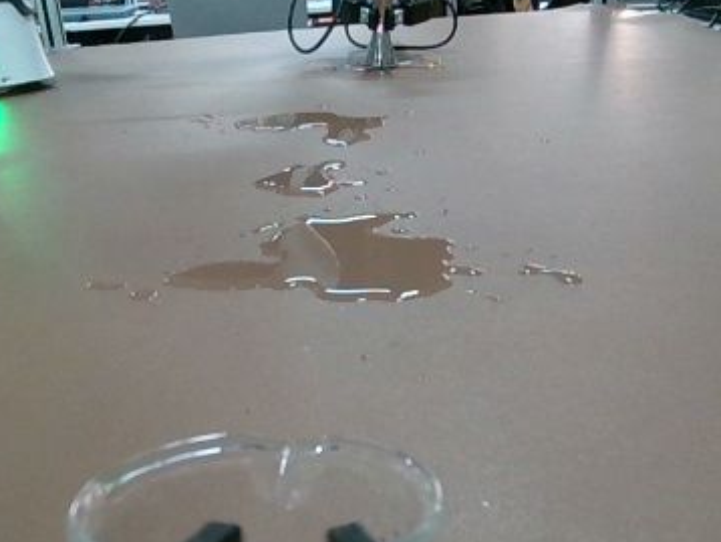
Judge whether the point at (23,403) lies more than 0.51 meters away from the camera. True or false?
False
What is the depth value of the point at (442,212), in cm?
44.5
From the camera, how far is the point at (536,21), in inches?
55.8
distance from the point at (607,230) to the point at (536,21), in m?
1.122
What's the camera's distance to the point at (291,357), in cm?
29.7
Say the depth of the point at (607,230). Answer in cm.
40.1
